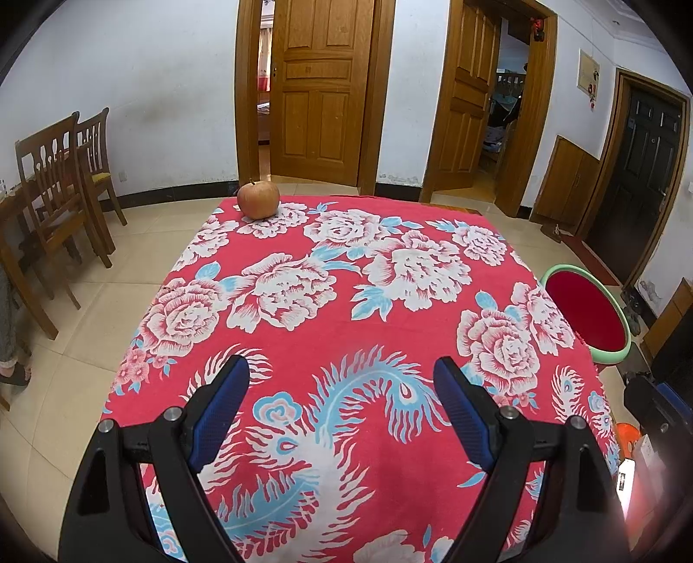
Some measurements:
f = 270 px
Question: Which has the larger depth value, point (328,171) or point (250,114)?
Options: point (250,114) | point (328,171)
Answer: point (328,171)

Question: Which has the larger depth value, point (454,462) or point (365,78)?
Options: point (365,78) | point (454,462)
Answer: point (365,78)

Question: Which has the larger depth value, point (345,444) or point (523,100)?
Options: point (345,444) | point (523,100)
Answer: point (523,100)

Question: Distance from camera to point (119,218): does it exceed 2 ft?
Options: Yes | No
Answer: Yes

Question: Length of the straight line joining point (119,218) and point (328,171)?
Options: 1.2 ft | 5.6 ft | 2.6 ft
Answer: 5.6 ft

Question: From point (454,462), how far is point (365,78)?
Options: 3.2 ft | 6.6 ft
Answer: 6.6 ft

